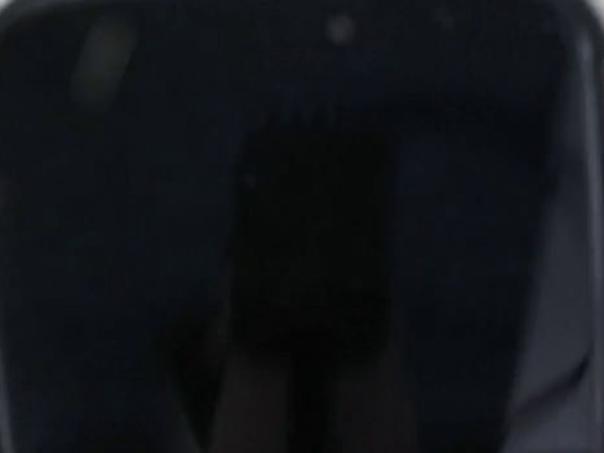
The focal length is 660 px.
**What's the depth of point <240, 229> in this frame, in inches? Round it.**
About 4 in from the camera.

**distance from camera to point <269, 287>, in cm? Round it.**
I'd say 11 cm.

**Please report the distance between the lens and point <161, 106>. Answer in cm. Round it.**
It's 12 cm away.

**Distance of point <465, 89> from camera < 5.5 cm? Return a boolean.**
false

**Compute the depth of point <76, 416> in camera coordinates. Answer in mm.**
It's roughly 111 mm from the lens.

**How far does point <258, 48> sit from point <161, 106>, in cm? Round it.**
Roughly 2 cm in a straight line.

